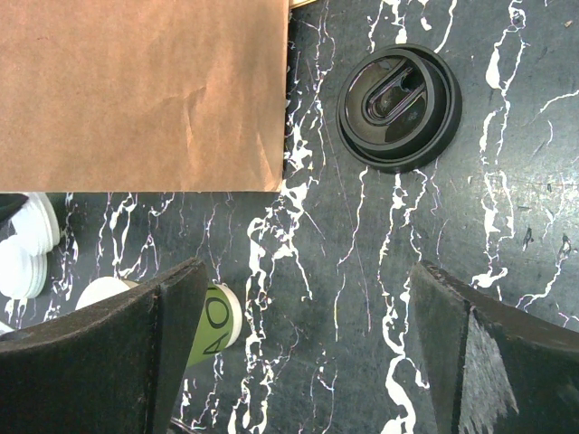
Q: What's the camera's distance to the point at x=257, y=315?
A: 35.4 centimeters
Q: please estimate depth for the point at x=223, y=362
A: 37.4 centimeters
Q: Is the cup at x=214, y=320 nearer to the point the photo was taken from than the loose black lid at x=399, y=108?
A: no
Q: Give me the range from the camera to the point at x=83, y=246.
A: 51.9 centimeters
Q: Who is nearer to the camera, the point at x=166, y=156 or the point at x=360, y=271?
A: the point at x=166, y=156
